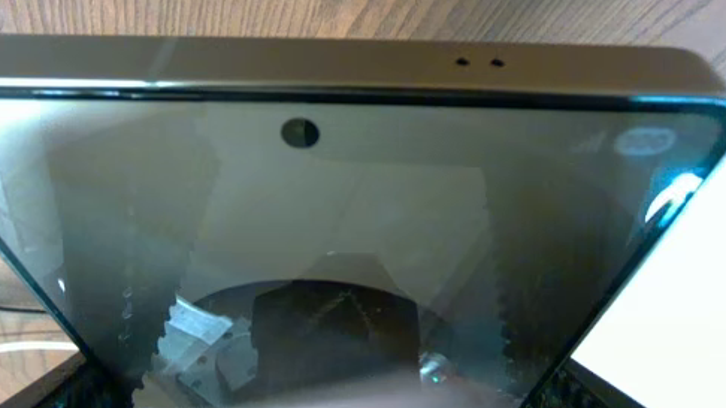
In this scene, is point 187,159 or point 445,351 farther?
point 445,351

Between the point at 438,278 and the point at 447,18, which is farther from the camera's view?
the point at 447,18

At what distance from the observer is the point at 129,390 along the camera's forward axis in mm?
90

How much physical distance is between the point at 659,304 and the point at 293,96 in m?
0.50

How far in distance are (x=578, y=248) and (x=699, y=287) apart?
44.6 cm

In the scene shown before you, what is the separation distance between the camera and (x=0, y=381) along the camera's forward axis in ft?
2.29

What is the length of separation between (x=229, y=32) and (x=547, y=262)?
0.22m

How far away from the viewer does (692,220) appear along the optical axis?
429 millimetres

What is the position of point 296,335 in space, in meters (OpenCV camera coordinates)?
(-0.011, 0.021, 0.076)

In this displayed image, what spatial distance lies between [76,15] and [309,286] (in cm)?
21.5

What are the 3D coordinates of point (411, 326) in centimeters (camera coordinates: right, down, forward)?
(0.7, 1.8, 7.4)

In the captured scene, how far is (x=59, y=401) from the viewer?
0.07 metres

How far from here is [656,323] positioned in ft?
1.50

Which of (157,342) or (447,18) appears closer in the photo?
(157,342)

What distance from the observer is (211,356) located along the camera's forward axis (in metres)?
0.08

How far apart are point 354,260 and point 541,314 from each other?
3.0cm

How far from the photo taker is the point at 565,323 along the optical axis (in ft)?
0.24

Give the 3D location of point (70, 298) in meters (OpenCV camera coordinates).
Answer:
(-0.044, 0.014, 0.069)

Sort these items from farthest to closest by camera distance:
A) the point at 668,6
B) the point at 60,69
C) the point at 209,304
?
the point at 668,6, the point at 209,304, the point at 60,69

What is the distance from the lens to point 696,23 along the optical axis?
30.5 cm

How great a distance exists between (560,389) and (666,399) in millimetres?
457

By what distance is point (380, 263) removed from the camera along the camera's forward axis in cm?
6.5

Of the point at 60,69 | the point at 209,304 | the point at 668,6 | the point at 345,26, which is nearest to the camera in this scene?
the point at 60,69
